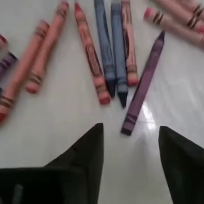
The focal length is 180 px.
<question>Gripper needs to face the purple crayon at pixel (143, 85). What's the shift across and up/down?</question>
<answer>It needs 12 millimeters to the right and 16 millimeters up.</answer>
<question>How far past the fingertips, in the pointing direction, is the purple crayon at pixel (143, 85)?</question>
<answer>About 49 millimeters, forward only.</answer>
